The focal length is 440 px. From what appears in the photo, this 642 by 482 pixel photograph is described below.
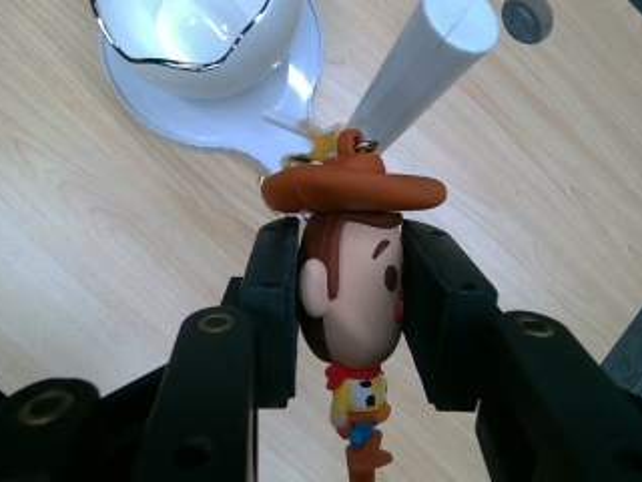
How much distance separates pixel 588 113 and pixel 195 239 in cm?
36.1

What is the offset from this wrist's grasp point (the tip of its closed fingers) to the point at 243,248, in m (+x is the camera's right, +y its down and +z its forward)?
(-0.068, -0.001, 0.229)

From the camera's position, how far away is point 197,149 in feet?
1.115

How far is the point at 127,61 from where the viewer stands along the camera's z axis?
263 mm

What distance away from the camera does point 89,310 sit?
1.060 ft

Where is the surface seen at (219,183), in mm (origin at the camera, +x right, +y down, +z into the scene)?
(-80, -45, 342)

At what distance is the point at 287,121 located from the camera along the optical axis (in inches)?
9.46

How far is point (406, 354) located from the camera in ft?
1.173

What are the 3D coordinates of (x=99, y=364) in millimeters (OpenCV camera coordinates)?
(-166, 92, 322)

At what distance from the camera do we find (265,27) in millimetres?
252

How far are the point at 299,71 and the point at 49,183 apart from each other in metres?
0.211

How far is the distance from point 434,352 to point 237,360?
3.8cm

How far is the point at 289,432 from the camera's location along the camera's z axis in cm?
34.1

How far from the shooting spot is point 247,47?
0.254 meters

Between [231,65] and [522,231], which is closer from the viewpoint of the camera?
[231,65]

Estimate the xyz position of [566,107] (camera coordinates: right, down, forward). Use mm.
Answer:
(219, -119, 391)

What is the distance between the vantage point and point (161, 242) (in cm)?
33.3

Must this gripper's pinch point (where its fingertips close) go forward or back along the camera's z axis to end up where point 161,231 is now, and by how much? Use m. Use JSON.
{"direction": "forward", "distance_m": 0.221}

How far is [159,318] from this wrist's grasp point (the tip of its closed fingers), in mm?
259

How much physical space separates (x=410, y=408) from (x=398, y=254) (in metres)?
0.298

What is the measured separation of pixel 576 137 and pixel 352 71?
21.0 cm

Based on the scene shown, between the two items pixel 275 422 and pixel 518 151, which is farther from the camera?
pixel 518 151

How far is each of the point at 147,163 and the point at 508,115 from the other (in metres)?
0.306

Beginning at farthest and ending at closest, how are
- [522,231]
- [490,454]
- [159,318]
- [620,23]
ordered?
[620,23] → [522,231] → [159,318] → [490,454]

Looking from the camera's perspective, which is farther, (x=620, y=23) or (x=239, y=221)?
(x=620, y=23)

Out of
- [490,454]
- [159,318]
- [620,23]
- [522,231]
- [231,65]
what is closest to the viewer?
[490,454]

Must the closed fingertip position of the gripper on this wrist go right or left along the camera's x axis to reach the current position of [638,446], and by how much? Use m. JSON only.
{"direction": "right", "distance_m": 0.028}
